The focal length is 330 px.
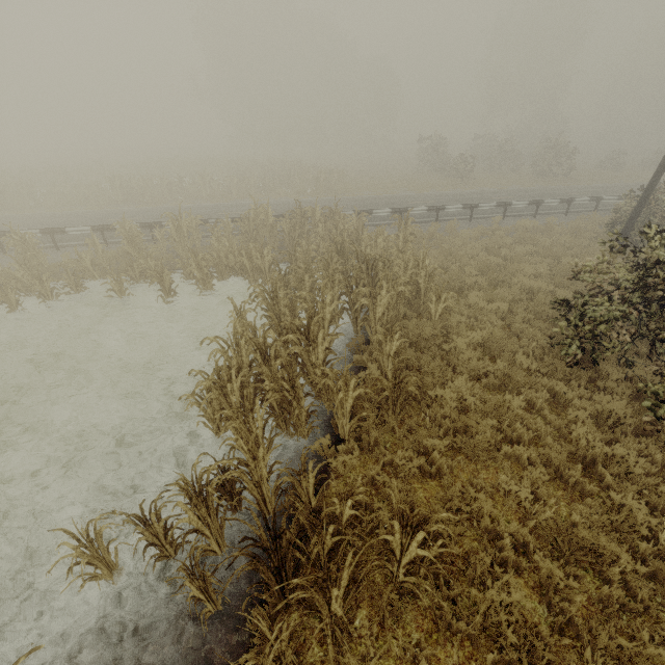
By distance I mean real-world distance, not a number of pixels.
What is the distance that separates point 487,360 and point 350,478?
13.7ft

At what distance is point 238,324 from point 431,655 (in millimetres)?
6798

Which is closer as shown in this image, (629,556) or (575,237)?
(629,556)

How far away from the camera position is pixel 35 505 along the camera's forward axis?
5641mm

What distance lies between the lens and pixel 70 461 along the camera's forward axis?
6.39 metres

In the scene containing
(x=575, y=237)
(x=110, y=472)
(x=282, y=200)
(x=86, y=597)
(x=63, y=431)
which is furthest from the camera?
(x=282, y=200)

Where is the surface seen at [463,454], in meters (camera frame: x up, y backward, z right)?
(-2.16, -5.88, 2.32)

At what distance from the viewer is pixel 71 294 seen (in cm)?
1164

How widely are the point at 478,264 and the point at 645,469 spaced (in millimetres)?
8074

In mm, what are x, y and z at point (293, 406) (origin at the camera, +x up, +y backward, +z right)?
(-1315, -5887, -690)

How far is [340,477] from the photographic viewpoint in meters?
5.52

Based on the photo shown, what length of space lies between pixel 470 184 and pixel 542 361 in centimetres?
2497

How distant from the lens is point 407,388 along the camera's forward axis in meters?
5.70

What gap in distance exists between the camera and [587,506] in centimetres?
486

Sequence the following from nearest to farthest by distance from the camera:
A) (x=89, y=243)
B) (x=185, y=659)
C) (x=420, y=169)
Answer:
(x=185, y=659) < (x=89, y=243) < (x=420, y=169)

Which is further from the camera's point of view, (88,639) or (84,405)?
(84,405)

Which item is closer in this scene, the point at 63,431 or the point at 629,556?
the point at 629,556

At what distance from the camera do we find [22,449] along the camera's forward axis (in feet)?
22.2

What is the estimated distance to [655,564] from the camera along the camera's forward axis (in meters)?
4.18

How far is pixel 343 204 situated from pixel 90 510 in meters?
19.7

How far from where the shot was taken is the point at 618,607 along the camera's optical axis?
3941 mm
